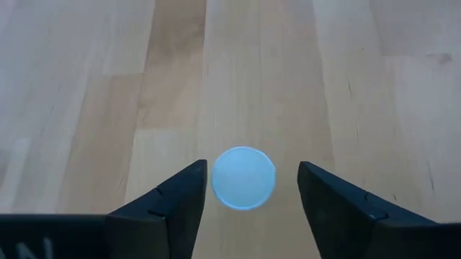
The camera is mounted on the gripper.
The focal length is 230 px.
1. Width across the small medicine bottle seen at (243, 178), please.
2.6 centimeters.
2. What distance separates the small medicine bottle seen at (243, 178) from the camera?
9.3 centimeters.
